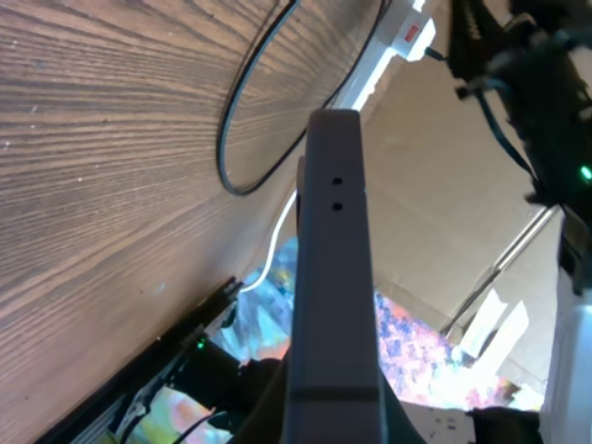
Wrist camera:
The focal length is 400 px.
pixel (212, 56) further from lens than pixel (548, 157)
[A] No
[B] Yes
A
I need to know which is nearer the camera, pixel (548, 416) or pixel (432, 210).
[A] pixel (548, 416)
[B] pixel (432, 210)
A
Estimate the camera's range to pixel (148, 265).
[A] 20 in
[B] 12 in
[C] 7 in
B
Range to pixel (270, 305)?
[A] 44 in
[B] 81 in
A
